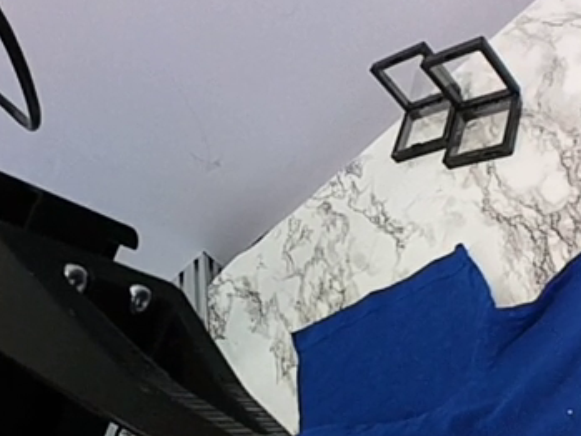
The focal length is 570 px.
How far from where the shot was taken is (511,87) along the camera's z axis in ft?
1.606

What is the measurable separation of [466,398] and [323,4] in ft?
1.503

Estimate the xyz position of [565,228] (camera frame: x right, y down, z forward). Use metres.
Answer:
(0.194, 0.004, 0.375)

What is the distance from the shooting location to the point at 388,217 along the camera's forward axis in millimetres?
530

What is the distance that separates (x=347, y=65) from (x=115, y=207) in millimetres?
338

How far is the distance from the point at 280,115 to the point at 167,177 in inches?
6.26

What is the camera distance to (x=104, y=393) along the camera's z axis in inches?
3.42

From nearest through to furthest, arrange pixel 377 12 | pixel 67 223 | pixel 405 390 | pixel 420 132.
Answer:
pixel 67 223 → pixel 405 390 → pixel 420 132 → pixel 377 12

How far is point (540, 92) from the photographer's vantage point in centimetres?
48.6

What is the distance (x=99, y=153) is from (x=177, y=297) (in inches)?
22.79

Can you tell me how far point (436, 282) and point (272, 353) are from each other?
0.176 meters

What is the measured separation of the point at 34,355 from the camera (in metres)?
0.089

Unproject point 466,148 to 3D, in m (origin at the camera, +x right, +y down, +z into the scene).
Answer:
(0.162, -0.065, 0.510)

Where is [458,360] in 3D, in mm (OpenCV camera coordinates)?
(114, 92, 364)

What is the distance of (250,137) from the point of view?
2.258 ft

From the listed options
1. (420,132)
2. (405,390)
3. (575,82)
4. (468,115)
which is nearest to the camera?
(405,390)

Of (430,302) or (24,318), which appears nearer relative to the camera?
(24,318)

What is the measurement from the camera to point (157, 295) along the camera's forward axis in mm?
131

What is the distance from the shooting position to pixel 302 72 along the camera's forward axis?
656mm

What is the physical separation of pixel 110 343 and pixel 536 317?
31.3 cm

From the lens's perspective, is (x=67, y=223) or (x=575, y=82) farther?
(x=575, y=82)

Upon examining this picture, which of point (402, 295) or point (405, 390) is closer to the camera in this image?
point (405, 390)

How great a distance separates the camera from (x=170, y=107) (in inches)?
25.80
